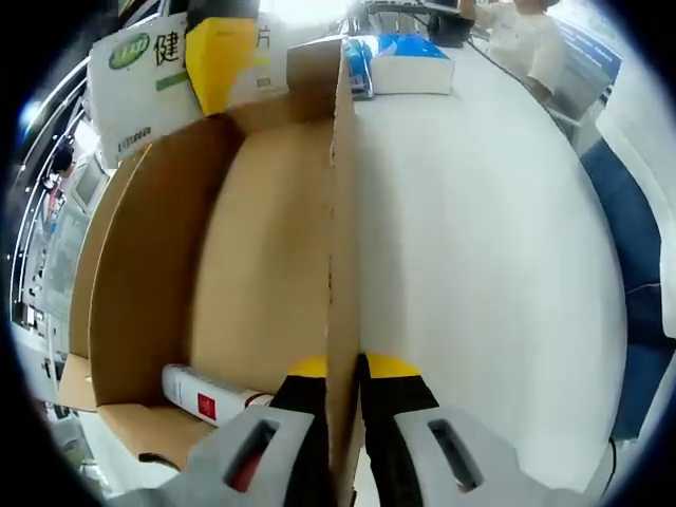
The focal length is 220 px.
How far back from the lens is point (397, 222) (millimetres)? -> around 153 millimetres
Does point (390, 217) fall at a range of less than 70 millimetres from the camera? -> no
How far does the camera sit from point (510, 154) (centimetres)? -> around 16.4 centimetres
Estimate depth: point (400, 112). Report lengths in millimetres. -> around 200 millimetres
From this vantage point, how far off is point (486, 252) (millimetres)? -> around 135 millimetres
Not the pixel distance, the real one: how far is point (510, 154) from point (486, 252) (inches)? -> around 4.9 inches
